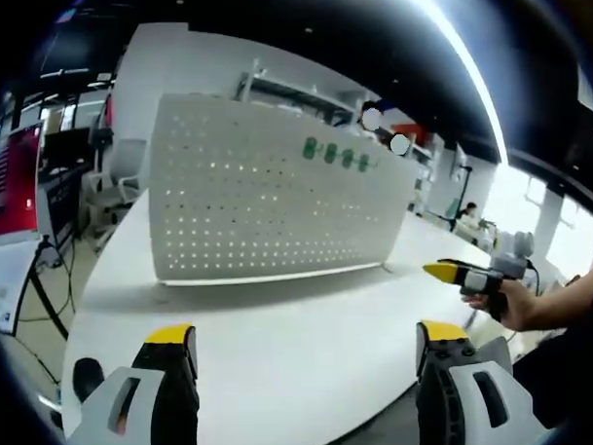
Input: Any idea how far the point at (187, 311) is from the point at (412, 166)? Use millimetres. A rough figure will do. Just the number.
Output: 712
Input: Can you estimate how far the point at (442, 137) is from the point at (407, 72)? Use millimetres. A rough figure will do. Just the number.
Output: 2803
Input: In terms of distance to the camera, which is greater: the point at (193, 203) or the point at (412, 166)?
Output: point at (412, 166)
Input: In terms of depth, which comes first from the camera: the point at (407, 72) or the point at (442, 137)?
Output: point at (407, 72)
